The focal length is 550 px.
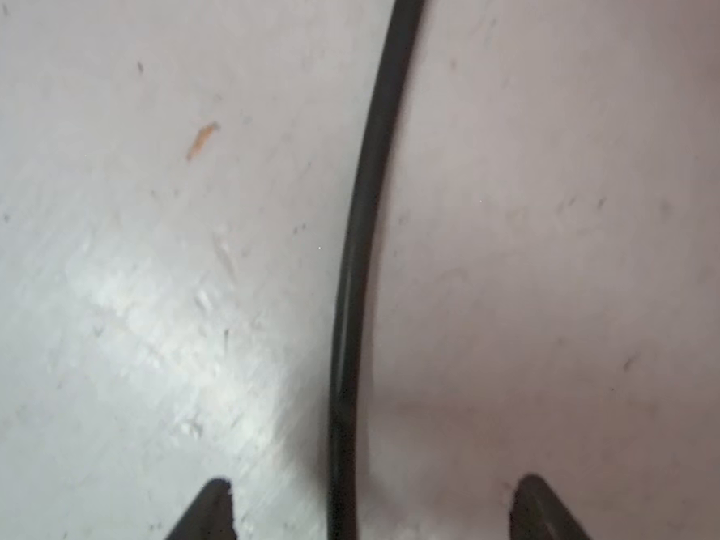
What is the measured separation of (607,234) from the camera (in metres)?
0.110

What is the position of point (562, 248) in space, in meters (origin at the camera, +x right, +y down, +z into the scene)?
(0.041, -0.005, 0.111)

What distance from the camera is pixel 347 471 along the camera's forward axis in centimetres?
12.1

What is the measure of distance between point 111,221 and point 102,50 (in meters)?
0.035

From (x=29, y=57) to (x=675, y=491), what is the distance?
0.162m

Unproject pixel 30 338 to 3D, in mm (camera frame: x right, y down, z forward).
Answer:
(-74, 13, 126)

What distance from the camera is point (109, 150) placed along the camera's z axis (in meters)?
0.118

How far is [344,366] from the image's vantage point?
0.118 metres

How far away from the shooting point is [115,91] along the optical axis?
0.117 m

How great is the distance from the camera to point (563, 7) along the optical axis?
0.105 meters

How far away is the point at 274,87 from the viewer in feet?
0.371

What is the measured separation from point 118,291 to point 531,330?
89 mm

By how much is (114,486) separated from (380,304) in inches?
2.78

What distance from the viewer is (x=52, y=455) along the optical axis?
0.423ft
